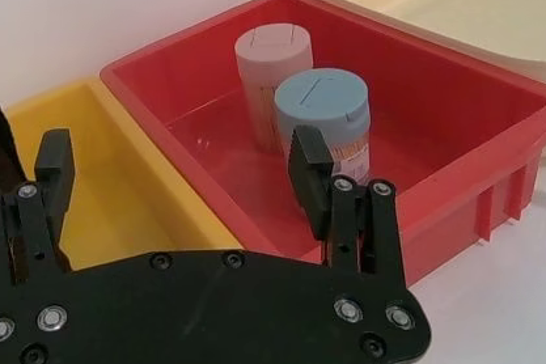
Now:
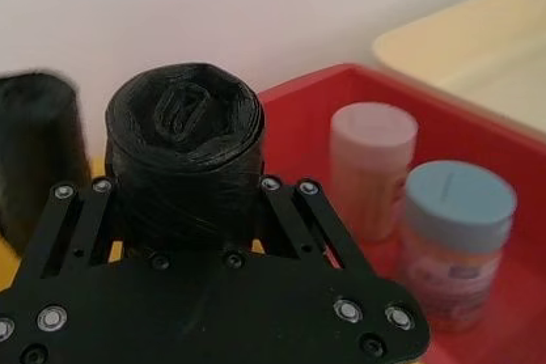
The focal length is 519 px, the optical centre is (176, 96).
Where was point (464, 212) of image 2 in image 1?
[317, 111]
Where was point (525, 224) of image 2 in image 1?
[430, 125]
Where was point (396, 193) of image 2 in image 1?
hidden
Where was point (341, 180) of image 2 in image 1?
[250, 98]
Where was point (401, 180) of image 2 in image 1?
hidden
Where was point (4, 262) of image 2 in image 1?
out of view
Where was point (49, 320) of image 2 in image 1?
on the gripper
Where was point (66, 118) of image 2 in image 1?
out of view
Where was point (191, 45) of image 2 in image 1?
out of view
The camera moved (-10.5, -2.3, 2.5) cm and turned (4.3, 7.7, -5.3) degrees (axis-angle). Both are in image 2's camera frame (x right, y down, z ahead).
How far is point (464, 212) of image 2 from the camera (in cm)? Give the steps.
In image 1: (317, 111)
Lens distortion: small
With the camera's turn undone = (317, 111) rotated by (-4.3, -7.7, 5.3) degrees = (241, 159)
Shift in x = 241 - 464 = -223 px
Pixels from centre = 241 - 176 = 65 px
Depth = (focal length * move right - pixels from centre * move ahead) / shift = (519 * (-10.5) - 65 * 2.5) / (-223) = (-5449.5 - 162.5) / (-223) = -5612 / (-223) = 25.2 cm
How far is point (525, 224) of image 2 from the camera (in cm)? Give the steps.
In image 1: (430, 125)
Lens distortion: too large to triangulate
Depth ~ 32.1 cm
